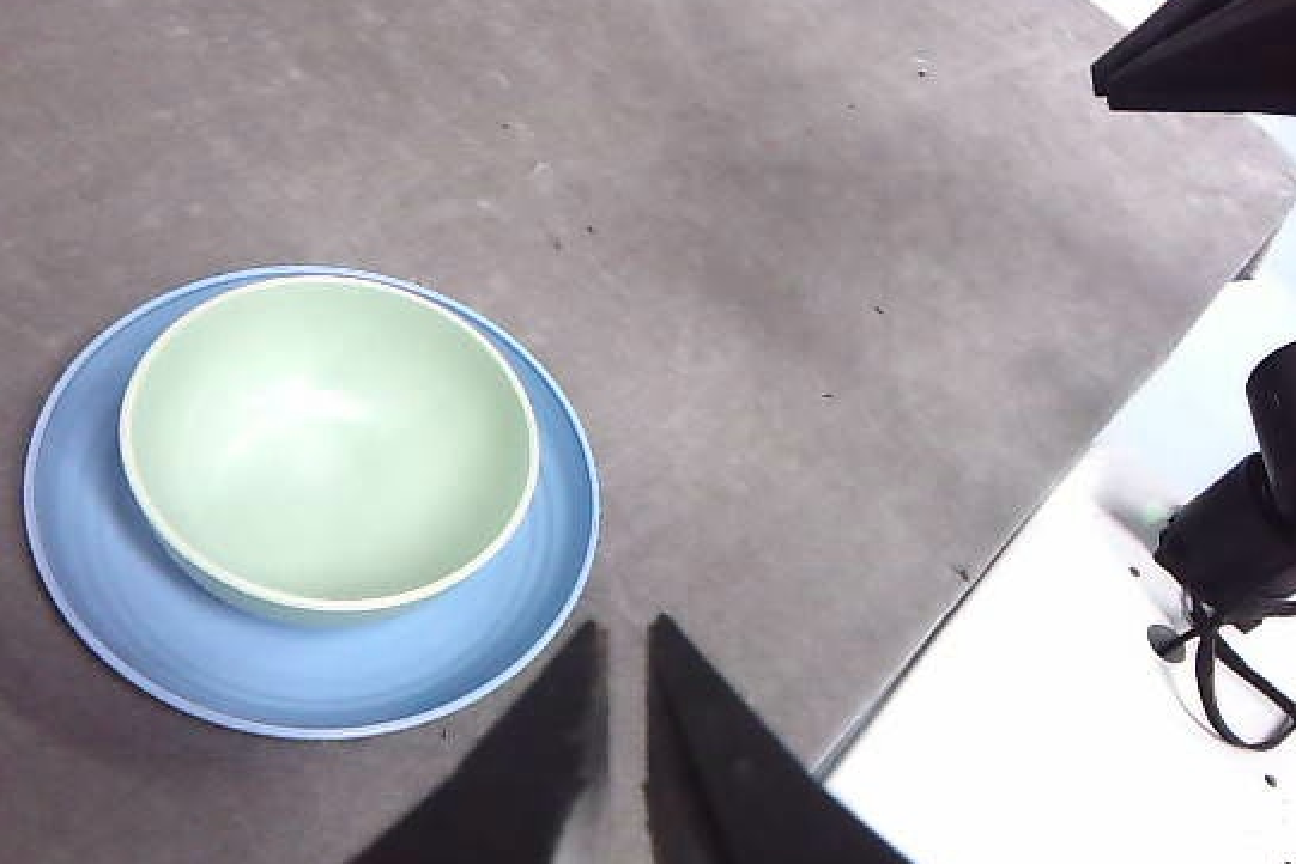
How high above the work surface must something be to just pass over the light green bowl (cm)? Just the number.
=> 4.2
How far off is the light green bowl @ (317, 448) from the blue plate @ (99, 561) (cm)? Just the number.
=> 8.9
